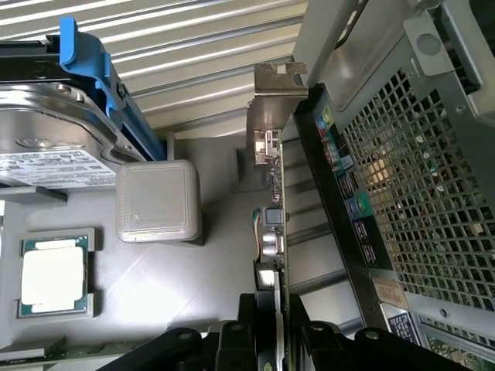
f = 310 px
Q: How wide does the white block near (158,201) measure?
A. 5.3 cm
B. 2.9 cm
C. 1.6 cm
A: B
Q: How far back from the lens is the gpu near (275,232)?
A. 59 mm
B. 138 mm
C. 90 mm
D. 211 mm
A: B
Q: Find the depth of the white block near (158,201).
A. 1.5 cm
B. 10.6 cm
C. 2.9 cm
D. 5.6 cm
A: B
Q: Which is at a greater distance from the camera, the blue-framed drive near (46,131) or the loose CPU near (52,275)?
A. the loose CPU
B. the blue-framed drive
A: A
